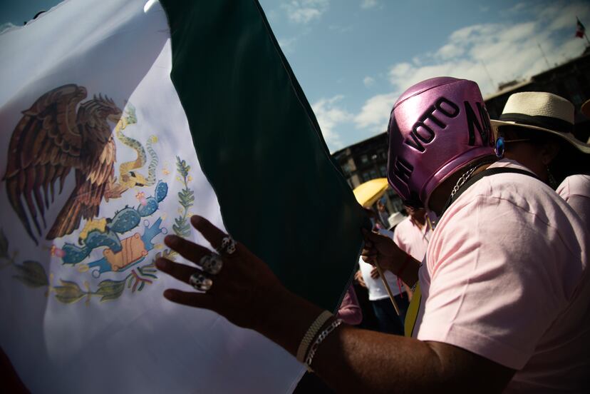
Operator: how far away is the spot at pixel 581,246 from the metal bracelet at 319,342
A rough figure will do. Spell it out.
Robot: four hundred fifty-two millimetres
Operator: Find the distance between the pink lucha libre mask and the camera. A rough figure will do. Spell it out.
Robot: nine hundred thirteen millimetres
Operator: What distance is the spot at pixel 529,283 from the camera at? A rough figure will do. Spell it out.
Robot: six hundred forty-eight millimetres
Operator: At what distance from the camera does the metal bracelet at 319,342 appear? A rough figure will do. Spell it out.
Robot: six hundred forty-two millimetres
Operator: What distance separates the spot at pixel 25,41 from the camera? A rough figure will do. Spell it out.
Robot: nine hundred twenty-five millimetres
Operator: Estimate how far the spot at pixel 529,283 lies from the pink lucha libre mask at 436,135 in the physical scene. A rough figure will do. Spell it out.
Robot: three hundred sixty-eight millimetres
